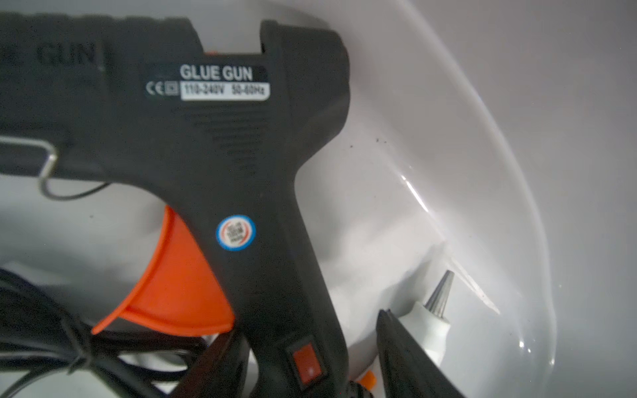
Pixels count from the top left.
Do the gripper's fingertips sit more than 0.2 m away from the black glue gun seen at 221,138, measured in a straight line? (yes/no) no
In the picture, is the small white gun seen at 431,324 further left or further right than the black glue gun seen at 221,138? right
Is the small white gun seen at 431,324 supposed to come closer to the camera or go farther from the camera to get to the black glue gun seen at 221,138? closer
To get to the small white gun seen at 431,324, what vertical direction in the photo does the black glue gun seen at 221,138 need to move in? down
